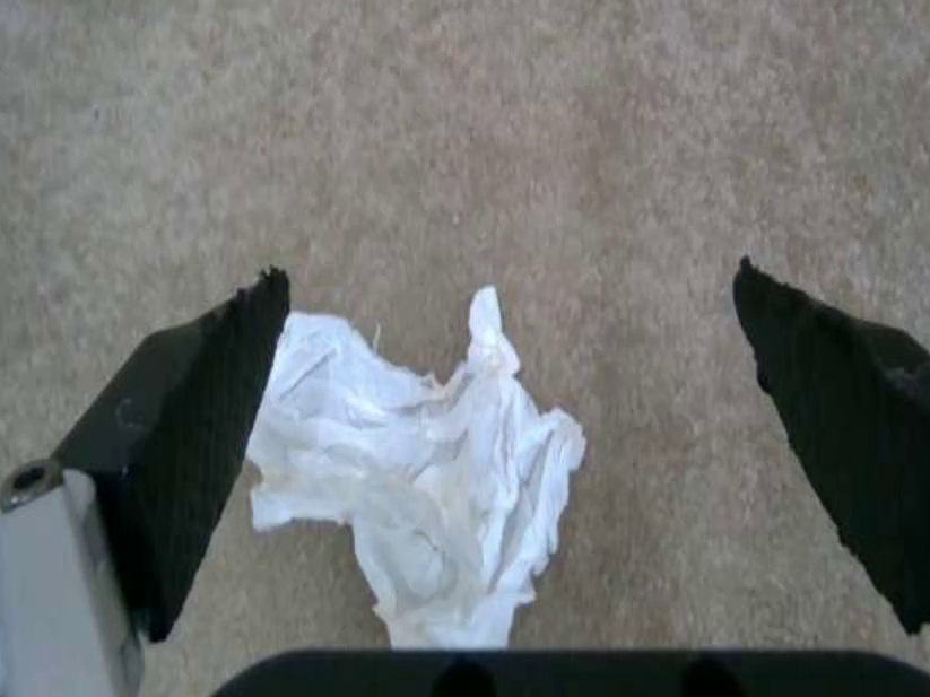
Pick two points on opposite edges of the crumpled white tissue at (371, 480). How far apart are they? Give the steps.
Physical size ≈ 10.5 cm
Edge pixels: (251, 494), (583, 456)
Size in the image = √((583 - 251)² + (494 - 456)²) = 334 px
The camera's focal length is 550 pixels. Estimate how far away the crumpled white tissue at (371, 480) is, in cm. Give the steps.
Distance = focal length × physical size / size in the image = 550 × 10.5 / 334 = 17.3 cm
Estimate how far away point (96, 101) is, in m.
0.22
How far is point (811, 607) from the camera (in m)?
0.18
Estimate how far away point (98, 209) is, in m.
0.21
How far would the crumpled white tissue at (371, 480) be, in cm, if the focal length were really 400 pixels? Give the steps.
Distance = focal length × physical size / size in the image = 400 × 10.5 / 334 = 12.6 cm
